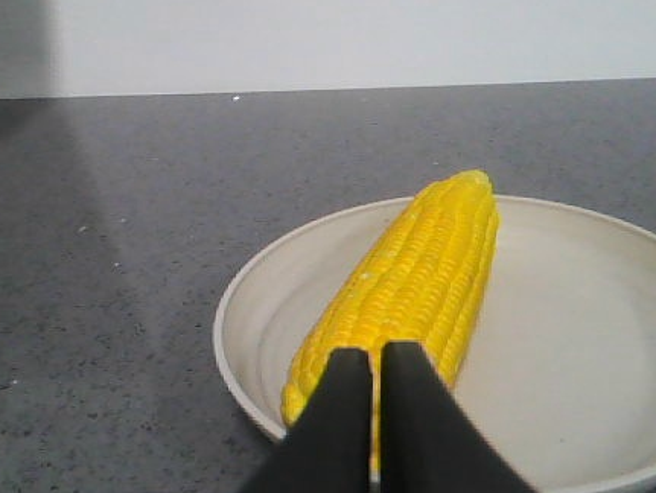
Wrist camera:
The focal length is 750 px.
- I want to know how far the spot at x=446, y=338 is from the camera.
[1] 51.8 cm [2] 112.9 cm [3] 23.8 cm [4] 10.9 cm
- 3
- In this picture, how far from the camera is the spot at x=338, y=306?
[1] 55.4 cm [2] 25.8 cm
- 2
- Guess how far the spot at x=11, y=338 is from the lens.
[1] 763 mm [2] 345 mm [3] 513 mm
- 2
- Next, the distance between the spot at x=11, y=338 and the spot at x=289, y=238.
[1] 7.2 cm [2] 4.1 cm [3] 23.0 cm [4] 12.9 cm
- 4
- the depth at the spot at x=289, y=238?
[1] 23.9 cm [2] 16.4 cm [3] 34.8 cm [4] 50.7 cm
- 3
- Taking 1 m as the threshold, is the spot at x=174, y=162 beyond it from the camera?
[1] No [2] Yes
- 1
